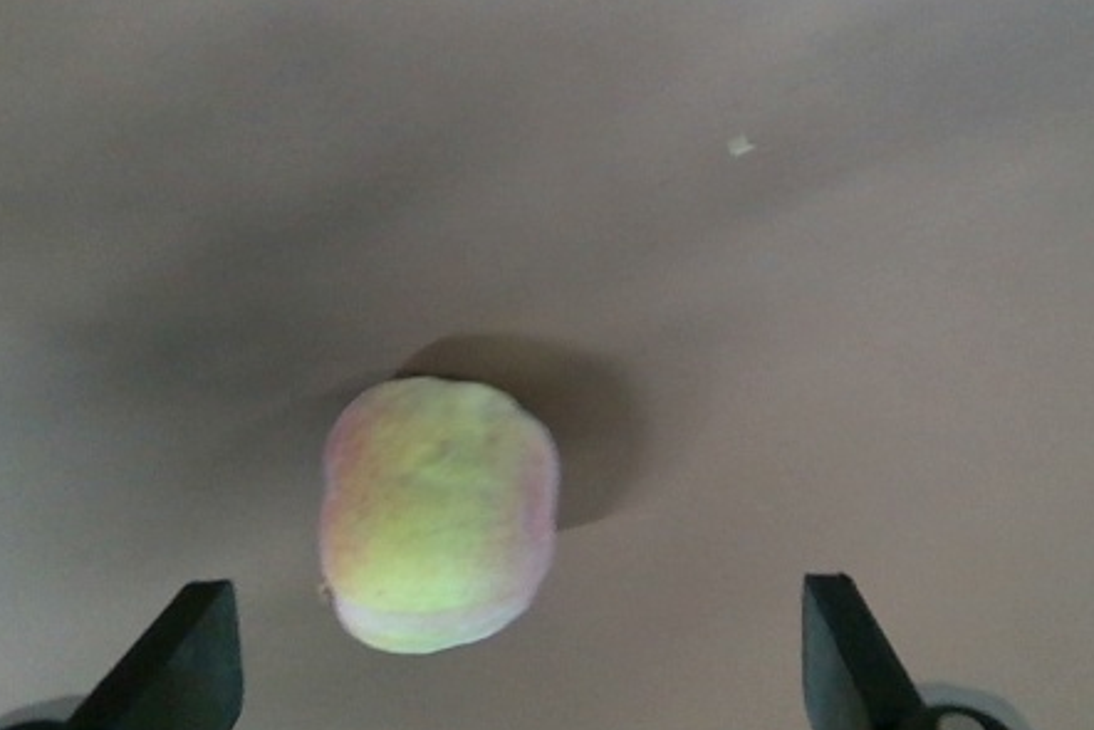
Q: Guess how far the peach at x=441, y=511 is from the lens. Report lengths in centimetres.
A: 26.8
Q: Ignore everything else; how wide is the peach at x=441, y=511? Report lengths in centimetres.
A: 7.0
